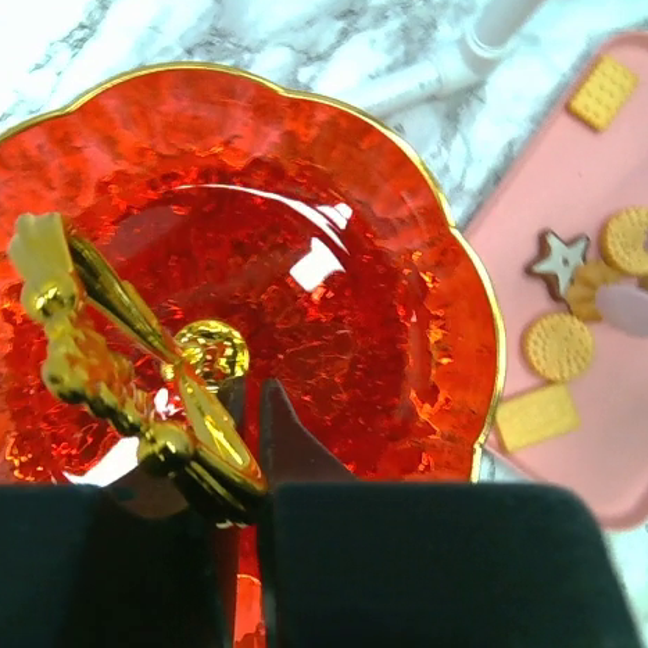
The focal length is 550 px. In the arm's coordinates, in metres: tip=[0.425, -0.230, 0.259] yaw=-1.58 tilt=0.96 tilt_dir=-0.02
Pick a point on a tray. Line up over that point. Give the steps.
Tray: at (644, 397)
Spot straight below the gripper: (264, 376)
Gap right in the picture ≈ 0.271 m
Gap up in the picture ≈ -0.018 m
Picture right, in the arm's axes = (cos(yaw), sin(yaw)) = (cos(-1.58), sin(-1.58)) = (-0.009, -1.000)
Picture up, in the arm's axes = (-sin(yaw), cos(yaw)) = (1.000, -0.009)
Move = gap right * picture right + gap up * picture up = 0.271 * (-0.009, -1.000) + (-0.018) * (1.000, -0.009) = (-0.020, -0.271) m
New position = tip + move = (0.425, -0.230) + (-0.020, -0.271) = (0.405, -0.501) m
Distance to move = sqrt((-0.020)^2 + (-0.271)^2) = 0.272 m
Lined up to begin with (within 0.02 m)? 0.272 >= 0.02, so no
